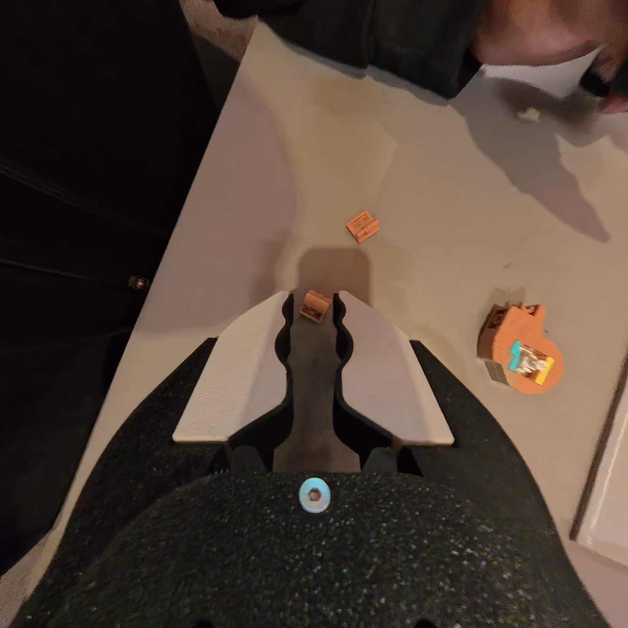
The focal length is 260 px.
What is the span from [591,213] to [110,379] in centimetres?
33.4

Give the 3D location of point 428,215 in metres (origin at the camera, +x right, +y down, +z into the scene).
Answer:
(0.076, -0.065, 0.174)

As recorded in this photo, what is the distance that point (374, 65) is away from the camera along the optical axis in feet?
0.614

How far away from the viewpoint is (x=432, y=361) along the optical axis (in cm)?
8.7

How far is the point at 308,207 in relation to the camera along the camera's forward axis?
184mm

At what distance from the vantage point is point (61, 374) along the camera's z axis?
15.3cm

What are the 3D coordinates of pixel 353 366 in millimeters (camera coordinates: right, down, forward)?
(13, 17, 83)

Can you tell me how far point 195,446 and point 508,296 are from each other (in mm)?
185

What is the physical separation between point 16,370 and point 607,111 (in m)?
0.345

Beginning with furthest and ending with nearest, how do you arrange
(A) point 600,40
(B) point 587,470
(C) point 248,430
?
(B) point 587,470, (A) point 600,40, (C) point 248,430

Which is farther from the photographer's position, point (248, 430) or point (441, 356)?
point (441, 356)

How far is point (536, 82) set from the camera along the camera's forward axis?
17.3 cm

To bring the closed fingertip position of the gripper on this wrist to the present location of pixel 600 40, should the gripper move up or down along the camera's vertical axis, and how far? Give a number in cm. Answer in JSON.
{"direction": "up", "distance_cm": 9.5}

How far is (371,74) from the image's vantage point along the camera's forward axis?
187 millimetres

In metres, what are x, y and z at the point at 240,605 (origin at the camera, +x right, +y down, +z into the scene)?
(-0.011, 0.042, 0.038)

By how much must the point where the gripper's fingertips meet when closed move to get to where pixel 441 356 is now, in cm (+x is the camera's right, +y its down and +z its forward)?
(8.0, 3.6, 2.1)

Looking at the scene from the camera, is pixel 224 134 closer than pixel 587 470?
No

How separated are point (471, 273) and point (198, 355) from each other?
0.540 ft

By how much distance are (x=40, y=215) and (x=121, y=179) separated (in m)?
0.046

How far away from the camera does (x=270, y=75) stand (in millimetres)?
196

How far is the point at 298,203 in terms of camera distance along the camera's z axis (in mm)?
185

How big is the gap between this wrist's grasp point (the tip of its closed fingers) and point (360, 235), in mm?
57

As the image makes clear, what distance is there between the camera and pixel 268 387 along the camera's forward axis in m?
0.076

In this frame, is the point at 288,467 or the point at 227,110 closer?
the point at 288,467

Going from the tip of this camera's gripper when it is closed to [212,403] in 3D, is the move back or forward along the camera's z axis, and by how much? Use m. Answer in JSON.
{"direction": "back", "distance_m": 0.073}

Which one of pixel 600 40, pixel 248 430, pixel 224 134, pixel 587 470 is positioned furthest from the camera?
pixel 224 134

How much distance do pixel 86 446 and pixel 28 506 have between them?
0.038m
